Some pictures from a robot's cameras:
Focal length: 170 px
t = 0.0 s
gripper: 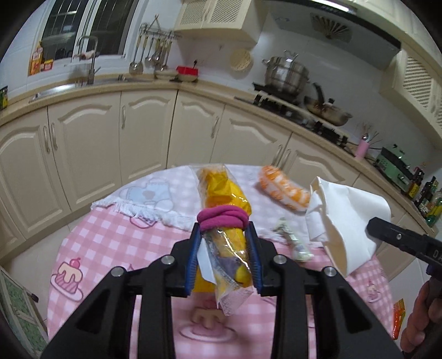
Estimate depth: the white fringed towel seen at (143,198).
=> about 231 mm
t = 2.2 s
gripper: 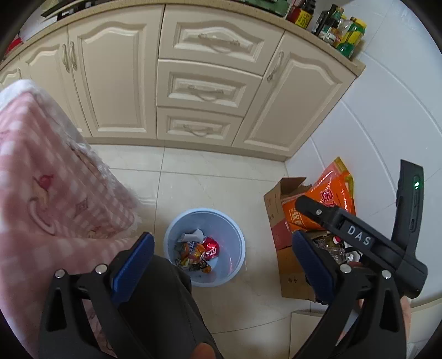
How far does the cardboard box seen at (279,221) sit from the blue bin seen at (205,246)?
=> about 352 mm
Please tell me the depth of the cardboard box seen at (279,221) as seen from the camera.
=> about 738 mm
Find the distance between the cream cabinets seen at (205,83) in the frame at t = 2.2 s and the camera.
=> about 570 mm
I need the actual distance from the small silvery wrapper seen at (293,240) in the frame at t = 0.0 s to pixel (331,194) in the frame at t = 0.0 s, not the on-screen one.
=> about 127 mm
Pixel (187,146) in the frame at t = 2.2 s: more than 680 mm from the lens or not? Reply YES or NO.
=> YES
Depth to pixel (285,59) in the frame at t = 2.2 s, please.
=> about 470 mm
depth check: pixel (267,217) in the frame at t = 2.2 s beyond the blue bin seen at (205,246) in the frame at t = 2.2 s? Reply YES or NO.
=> YES
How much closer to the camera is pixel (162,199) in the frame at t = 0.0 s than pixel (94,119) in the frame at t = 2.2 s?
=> 377 mm
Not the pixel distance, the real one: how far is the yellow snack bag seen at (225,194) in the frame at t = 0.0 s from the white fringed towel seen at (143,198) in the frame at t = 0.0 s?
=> about 170 mm
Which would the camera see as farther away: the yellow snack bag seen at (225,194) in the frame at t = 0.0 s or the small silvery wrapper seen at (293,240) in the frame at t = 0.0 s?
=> the small silvery wrapper
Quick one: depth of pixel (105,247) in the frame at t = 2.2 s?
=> about 121 mm
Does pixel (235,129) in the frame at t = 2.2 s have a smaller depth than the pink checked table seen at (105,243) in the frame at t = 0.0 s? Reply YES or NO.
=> NO
